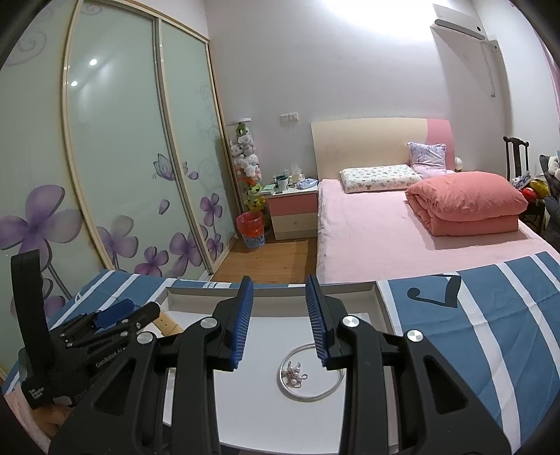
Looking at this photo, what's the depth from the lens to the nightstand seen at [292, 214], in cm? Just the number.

191

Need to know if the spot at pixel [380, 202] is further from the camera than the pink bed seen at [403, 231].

Yep.

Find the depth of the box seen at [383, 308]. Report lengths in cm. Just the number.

22

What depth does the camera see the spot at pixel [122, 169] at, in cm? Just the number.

91

